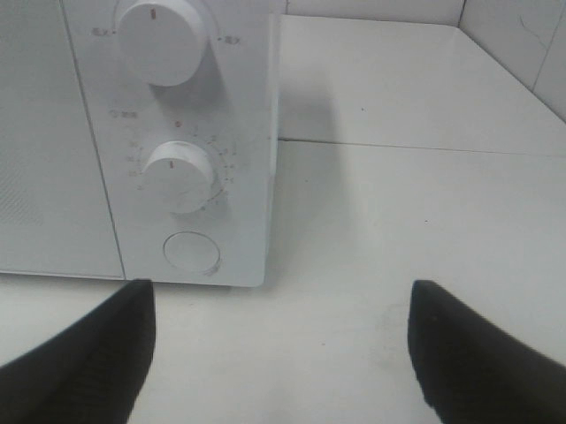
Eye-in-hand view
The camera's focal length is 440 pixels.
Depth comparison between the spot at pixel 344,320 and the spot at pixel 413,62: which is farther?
The spot at pixel 413,62
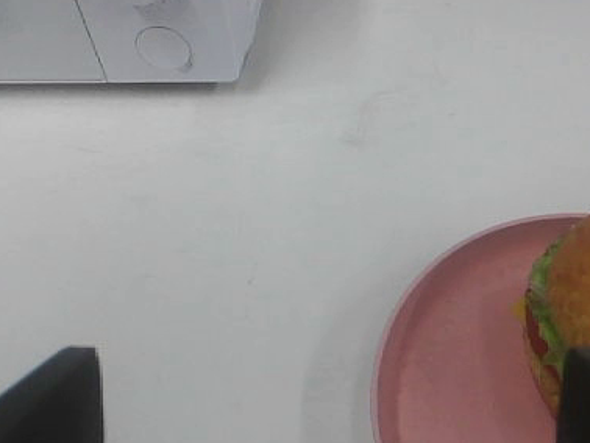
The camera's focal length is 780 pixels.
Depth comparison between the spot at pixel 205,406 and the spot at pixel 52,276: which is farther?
The spot at pixel 52,276
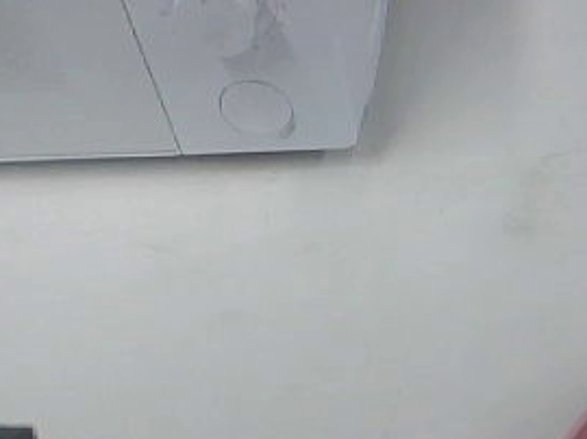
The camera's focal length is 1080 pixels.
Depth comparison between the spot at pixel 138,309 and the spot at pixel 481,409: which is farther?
The spot at pixel 138,309
